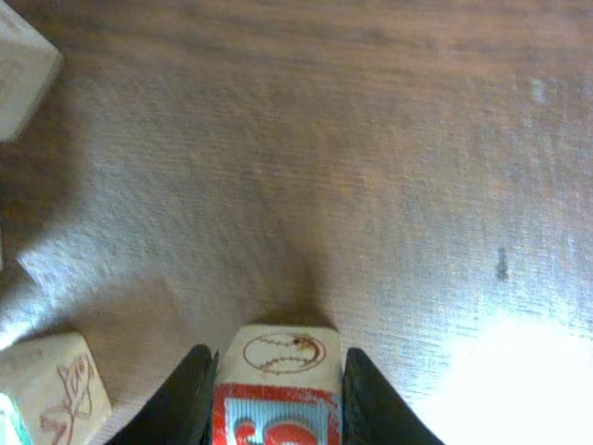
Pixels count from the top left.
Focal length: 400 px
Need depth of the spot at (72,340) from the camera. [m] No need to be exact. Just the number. 0.12
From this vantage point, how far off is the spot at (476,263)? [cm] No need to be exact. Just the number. 11
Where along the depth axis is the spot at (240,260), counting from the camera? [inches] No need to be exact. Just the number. 4
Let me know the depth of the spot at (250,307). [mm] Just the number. 115
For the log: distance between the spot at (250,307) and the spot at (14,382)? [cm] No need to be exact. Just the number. 7
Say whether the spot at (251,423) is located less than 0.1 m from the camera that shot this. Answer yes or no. Yes.
